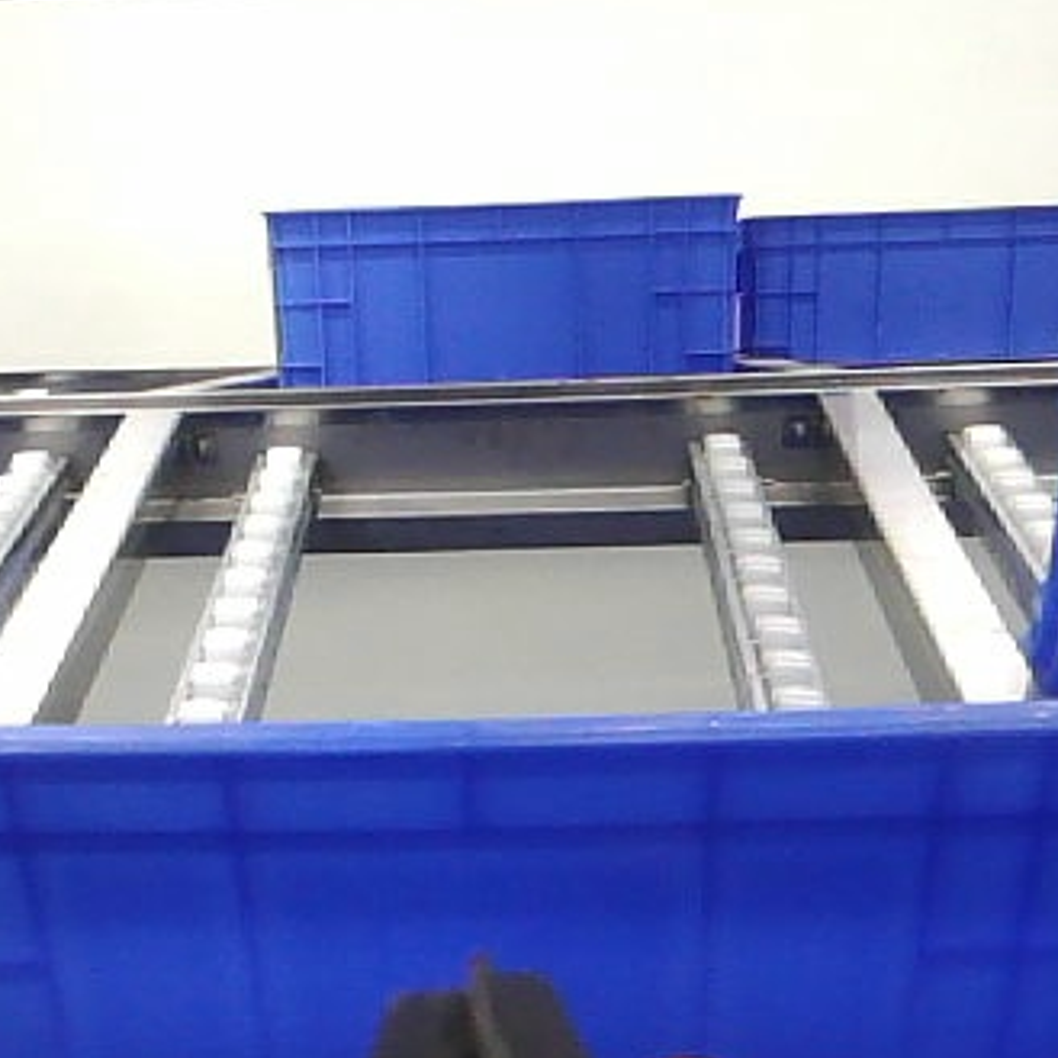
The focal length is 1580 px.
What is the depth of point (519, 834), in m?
0.465
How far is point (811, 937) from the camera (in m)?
0.481
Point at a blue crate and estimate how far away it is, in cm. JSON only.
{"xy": [496, 291], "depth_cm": 146.6}
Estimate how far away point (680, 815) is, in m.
0.460
